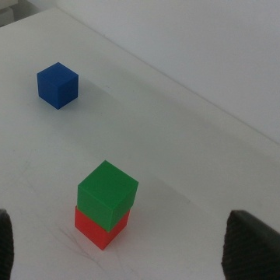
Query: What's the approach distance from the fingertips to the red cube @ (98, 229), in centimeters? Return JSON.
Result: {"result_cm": 25.6}
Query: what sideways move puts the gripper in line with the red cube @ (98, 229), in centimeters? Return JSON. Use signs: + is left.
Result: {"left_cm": 1.0}
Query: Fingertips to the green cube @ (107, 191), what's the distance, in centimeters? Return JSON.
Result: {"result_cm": 26.3}
